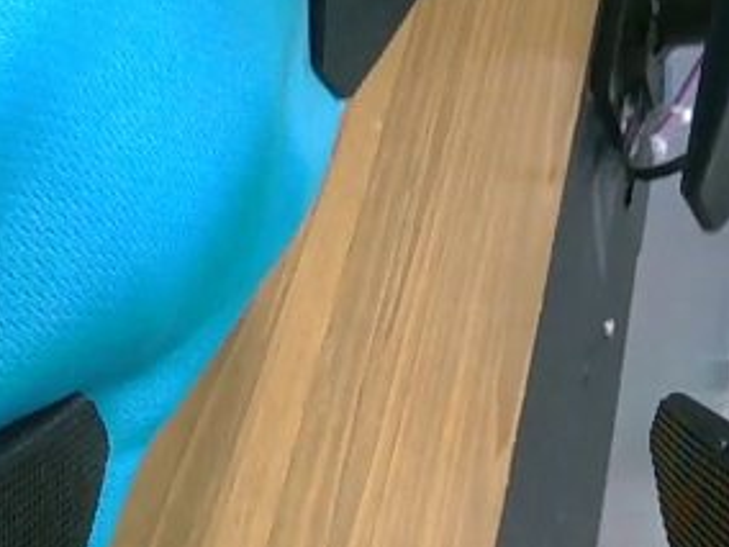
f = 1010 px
farther object (the spot at 663,132 | the spot at 504,21): The spot at 663,132.
larger camera distance the spot at 317,147 or the spot at 404,347: The spot at 404,347.
viewer distance to the spot at 381,62: 26.7 cm.
the spot at 722,245 depth from viewpoint: 87.4 cm.
the spot at 709,399 distance to camera: 81.2 cm.
estimated 3D distance, the spot at 722,245 to the spot at 404,347: 66.9 cm.
Euclidean the spot at 381,62–the spot at 504,21: 10.4 cm.
